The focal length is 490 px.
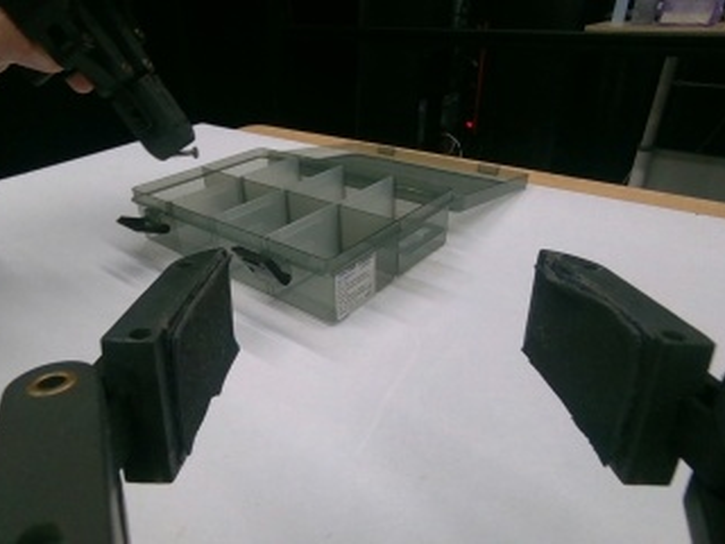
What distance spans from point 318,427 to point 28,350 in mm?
172

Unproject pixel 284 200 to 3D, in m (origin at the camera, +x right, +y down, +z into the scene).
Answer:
(-0.055, -0.050, 0.344)

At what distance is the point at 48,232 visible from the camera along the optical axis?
1.290ft

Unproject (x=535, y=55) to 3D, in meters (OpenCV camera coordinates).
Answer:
(0.562, -0.703, 1.619)

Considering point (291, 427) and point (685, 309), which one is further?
point (685, 309)

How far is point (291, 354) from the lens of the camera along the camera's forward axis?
25.1 cm

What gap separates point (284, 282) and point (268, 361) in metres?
0.042

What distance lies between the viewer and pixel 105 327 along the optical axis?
27.5cm

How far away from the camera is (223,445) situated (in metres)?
0.201

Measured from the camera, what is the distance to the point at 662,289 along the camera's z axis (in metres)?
0.298

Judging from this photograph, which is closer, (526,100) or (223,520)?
(223,520)

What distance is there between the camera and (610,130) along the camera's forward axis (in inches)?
65.29

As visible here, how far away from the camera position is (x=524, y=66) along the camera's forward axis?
5.458 ft

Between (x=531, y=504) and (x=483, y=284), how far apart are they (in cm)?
15.1

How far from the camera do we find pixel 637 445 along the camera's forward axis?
0.256ft

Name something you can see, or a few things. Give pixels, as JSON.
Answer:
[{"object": "small screw", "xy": [193, 150]}]

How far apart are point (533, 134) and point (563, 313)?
1766 millimetres

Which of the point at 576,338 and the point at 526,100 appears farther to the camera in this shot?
the point at 526,100
